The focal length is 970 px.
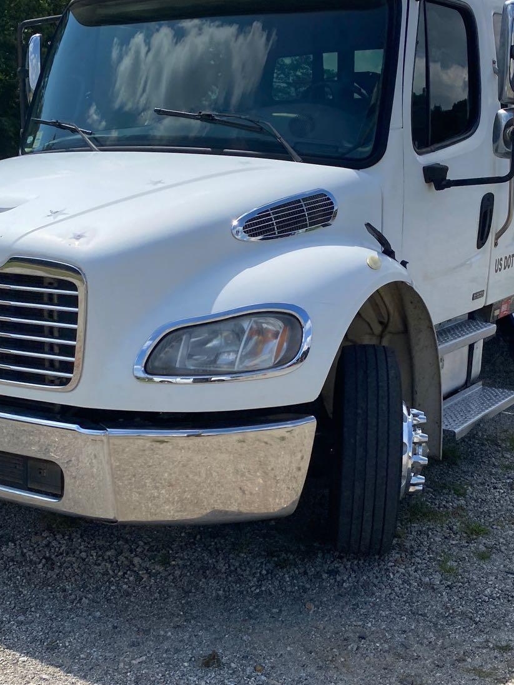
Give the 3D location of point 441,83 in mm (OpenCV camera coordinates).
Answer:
(856, -1201, 4472)

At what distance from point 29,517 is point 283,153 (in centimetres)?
197

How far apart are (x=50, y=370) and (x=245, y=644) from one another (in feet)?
3.83

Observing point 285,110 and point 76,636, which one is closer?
point 76,636

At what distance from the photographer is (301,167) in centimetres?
391

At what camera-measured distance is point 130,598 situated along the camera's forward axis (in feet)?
12.2

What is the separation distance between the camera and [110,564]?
3988 millimetres

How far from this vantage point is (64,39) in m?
4.81

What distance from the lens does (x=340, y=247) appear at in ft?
12.1

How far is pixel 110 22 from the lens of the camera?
4.63 meters

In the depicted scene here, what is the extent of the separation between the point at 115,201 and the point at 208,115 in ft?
2.87

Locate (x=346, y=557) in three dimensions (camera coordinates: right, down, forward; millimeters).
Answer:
(369, 885, 4038)

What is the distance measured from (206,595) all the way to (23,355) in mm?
1197

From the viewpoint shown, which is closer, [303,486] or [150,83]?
[303,486]

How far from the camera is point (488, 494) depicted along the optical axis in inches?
194

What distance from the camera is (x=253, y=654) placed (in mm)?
3360

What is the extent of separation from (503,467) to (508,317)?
3.46 ft

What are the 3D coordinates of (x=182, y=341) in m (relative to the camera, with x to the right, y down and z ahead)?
(-0.25, 0.00, 3.20)

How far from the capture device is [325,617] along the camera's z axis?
361 centimetres

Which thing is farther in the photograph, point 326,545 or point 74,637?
point 326,545

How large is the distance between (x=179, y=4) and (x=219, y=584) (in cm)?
257
